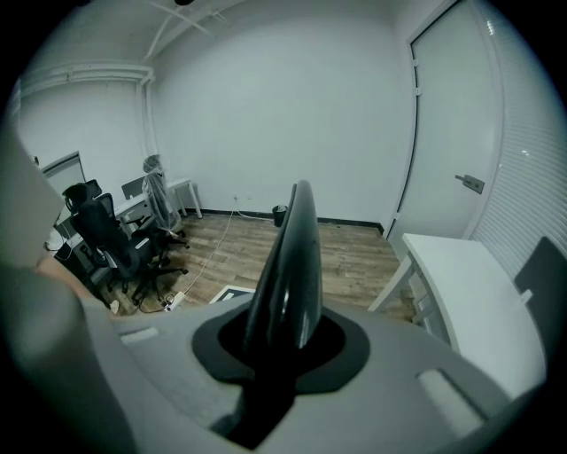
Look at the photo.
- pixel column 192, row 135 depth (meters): 1.58
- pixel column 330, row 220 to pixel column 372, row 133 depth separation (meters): 0.75
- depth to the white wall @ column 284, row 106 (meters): 1.21
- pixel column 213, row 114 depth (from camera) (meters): 1.38
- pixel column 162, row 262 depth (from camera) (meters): 1.23
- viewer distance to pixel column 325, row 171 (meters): 1.52
